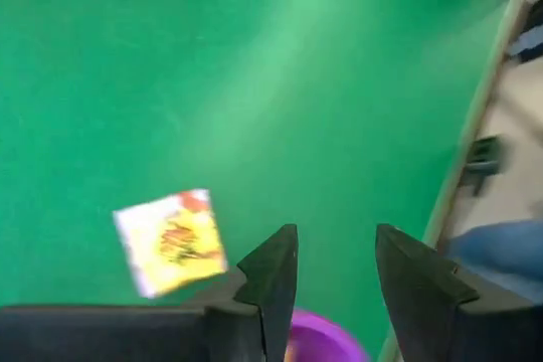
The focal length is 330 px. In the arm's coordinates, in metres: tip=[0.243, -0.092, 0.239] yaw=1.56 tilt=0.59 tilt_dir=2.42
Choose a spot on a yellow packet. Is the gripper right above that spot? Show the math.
Yellow packet: at (172, 241)
Going straight down, the gripper lands at: (225, 221)
Offset right in the picture ≈ -0.051 m
Offset up in the picture ≈ -0.018 m
Picture right, in the arm's axes = (cos(yaw), sin(yaw)) = (cos(1.56), sin(1.56)) = (0.011, 1.000)
Picture up, in the arm's axes = (-sin(yaw), cos(yaw)) = (-1.000, 0.011)
Move = offset right × picture right + offset up × picture up = -0.051 × (0.011, 1.000) + (-0.018) × (-1.000, 0.011) = (0.017, -0.051) m
Goal = tip + move = (0.243, -0.092) + (0.017, -0.051) = (0.260, -0.143) m
Length of the move = √(0.017² + (-0.051)²) = 0.054 m
Lined up (within 0.02 m)? 0.054 ≥ 0.02, so no
